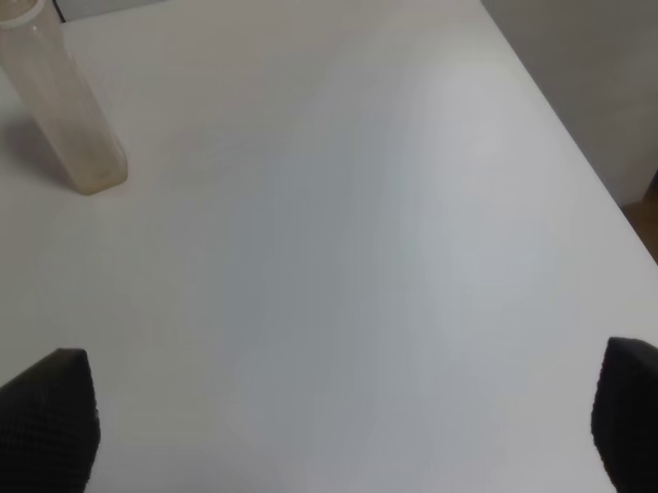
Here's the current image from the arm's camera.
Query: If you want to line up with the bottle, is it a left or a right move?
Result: Left
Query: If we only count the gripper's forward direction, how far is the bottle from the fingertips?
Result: ~0.337m
